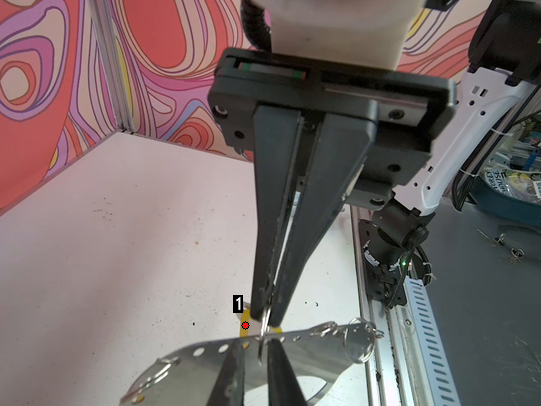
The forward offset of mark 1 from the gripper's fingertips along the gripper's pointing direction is 1.5 centimetres.
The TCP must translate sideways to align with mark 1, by 0.4 centimetres to the left.
